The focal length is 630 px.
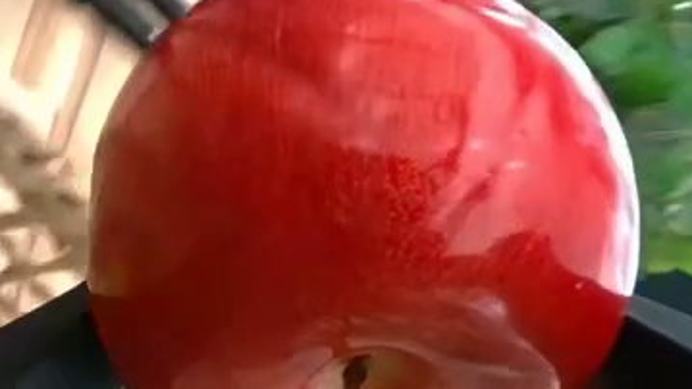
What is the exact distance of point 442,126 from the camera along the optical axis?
7.0 centimetres

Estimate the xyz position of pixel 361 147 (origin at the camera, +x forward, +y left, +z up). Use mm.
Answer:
(69, -2, 5)

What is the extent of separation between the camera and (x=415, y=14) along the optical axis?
0.07 metres

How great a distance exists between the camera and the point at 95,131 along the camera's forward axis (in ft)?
1.53

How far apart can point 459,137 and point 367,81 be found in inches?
0.47

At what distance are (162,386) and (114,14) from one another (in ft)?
1.59

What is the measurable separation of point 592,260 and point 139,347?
0.06 metres

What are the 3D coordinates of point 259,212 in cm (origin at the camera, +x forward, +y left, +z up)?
(7.0, 1.0, -0.2)

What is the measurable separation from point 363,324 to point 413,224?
0.01 metres

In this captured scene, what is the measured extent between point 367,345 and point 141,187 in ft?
0.11

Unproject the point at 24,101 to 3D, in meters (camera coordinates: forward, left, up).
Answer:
(0.410, 0.223, 0.065)

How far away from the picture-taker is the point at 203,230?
7.1 cm

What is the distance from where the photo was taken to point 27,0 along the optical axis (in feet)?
1.40

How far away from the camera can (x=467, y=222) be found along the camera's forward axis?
7.1cm

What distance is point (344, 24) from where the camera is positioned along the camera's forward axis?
0.233ft

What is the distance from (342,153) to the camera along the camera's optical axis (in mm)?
69

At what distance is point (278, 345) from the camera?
0.07 meters
